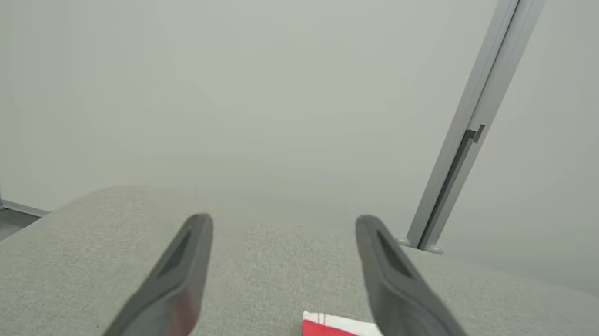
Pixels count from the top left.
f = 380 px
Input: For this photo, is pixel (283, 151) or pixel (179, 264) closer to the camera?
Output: pixel (179, 264)
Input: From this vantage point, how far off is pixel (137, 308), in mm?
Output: approximately 71mm
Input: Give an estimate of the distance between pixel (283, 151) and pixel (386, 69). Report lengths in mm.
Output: approximately 254mm
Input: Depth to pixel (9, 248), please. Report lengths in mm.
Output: approximately 358mm
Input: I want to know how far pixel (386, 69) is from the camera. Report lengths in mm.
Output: approximately 709mm
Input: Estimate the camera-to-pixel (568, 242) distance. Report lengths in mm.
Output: approximately 760mm
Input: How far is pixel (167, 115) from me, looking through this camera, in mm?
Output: approximately 819mm
